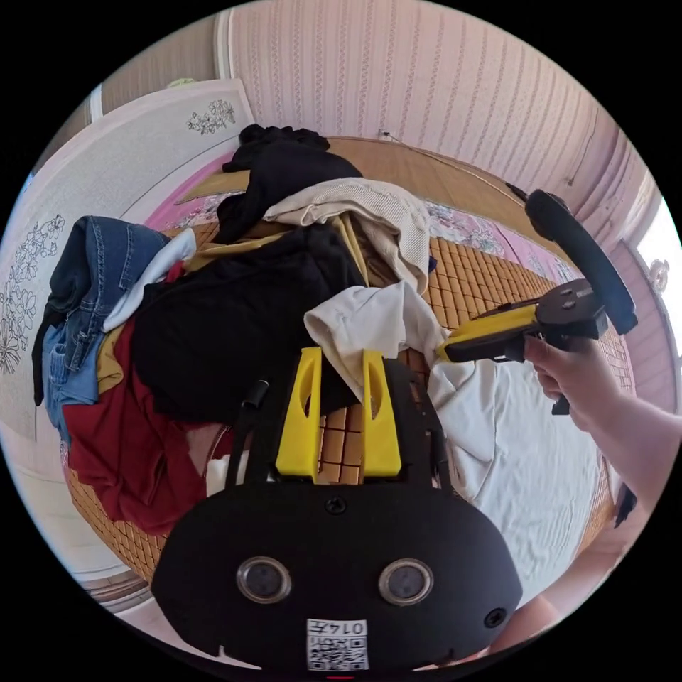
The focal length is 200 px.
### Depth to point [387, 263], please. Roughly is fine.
26 centimeters

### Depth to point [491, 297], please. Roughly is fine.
34 centimeters

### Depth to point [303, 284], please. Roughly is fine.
18 centimeters

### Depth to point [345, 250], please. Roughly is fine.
21 centimeters

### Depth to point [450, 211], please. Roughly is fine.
47 centimeters

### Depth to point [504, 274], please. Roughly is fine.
37 centimeters

